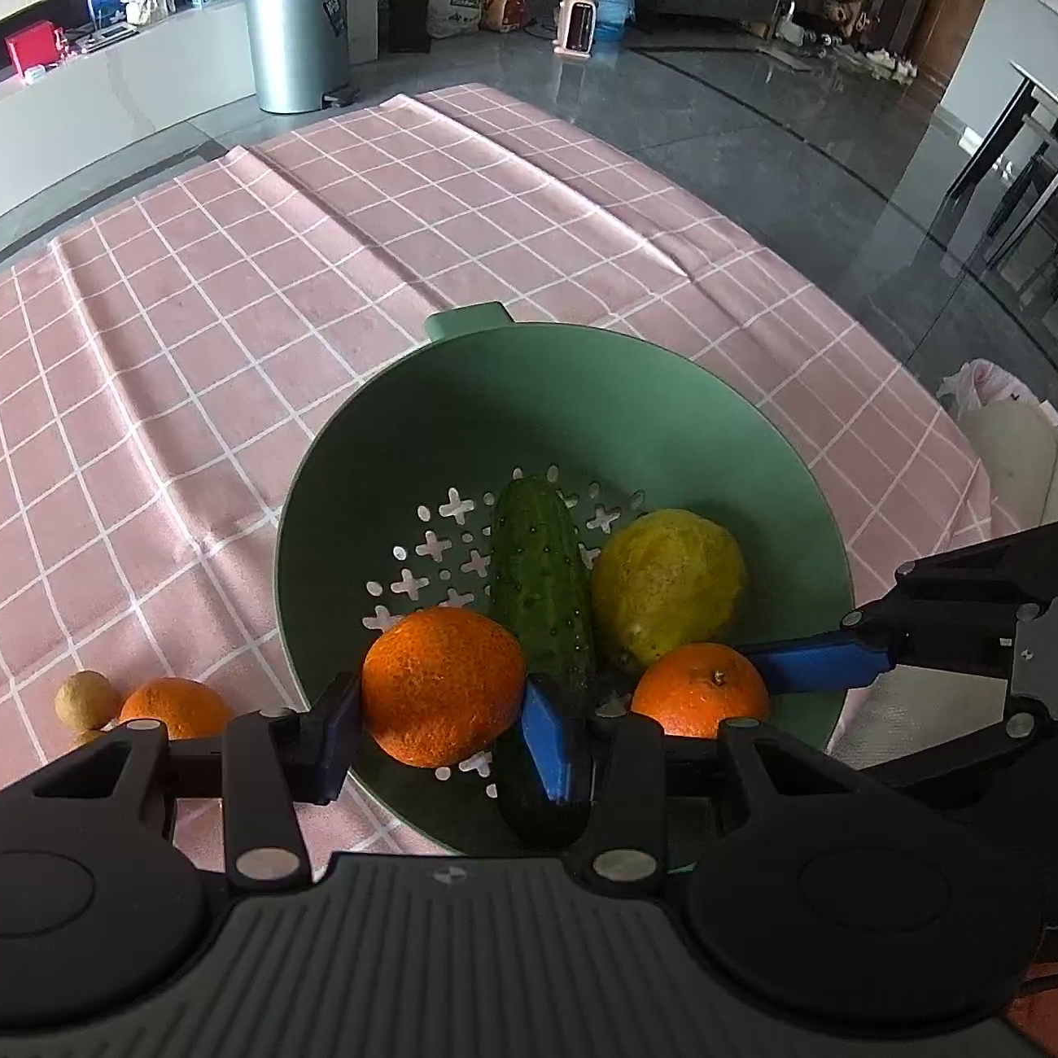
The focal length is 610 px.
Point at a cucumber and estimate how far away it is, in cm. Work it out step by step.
Position in the image: (539, 562)
Opposite edges: (490, 598), (590, 588)
Size in pixels = √((590 - 490)² + (598 - 588)²) = 100 px
True size ≈ 3.7 cm
Depth = focal length × true size / size in pixels = 610 × 3.7 / 100 = 22.6 cm
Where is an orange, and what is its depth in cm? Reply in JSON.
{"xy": [442, 684], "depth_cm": 13.7}
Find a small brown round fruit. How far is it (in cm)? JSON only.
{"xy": [85, 698], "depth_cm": 21.1}
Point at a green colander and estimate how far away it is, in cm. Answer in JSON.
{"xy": [609, 383], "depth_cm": 24.0}
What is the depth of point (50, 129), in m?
0.979
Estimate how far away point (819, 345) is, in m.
0.349
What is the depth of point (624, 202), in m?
0.406
